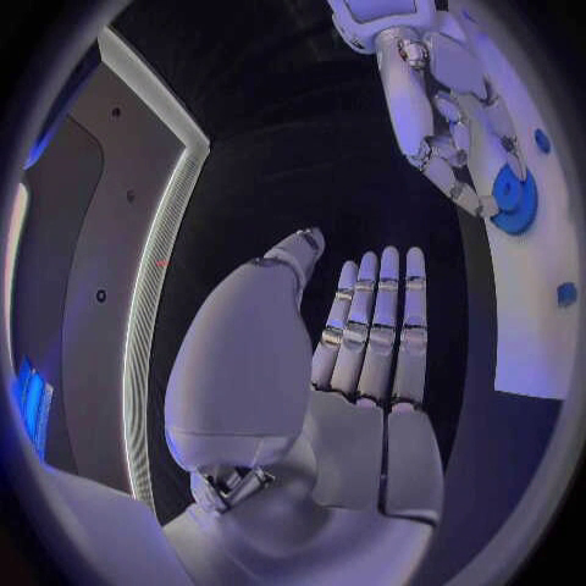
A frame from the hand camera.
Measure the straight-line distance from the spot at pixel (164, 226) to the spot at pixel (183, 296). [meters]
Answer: It comes to 0.510 meters.
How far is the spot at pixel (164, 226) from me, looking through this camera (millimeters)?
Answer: That's 880 millimeters.
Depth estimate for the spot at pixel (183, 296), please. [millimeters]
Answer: I'd estimate 732 millimeters.
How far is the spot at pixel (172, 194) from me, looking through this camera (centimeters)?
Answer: Estimated at 93.7 centimeters.
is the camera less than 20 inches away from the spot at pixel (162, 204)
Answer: no
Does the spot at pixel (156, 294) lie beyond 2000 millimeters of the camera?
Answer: no
